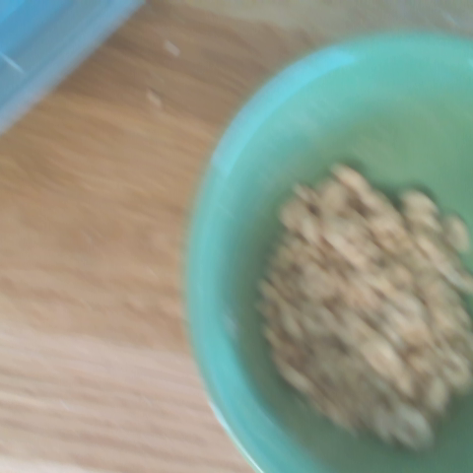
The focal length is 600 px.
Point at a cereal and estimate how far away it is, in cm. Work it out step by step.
Location: (370, 339)
Edges: (342, 427), (408, 191)
Size in the image = sqrt((408 - 342)^2 + (427 - 191)^2) = 245 px
Physical size ≈ 10.2 cm
Distance = focal length * physical size / size in the image = 600 * 10.2 / 245 = 25.0 cm
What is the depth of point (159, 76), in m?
0.259
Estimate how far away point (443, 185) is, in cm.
25.3
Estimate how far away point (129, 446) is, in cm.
23.7
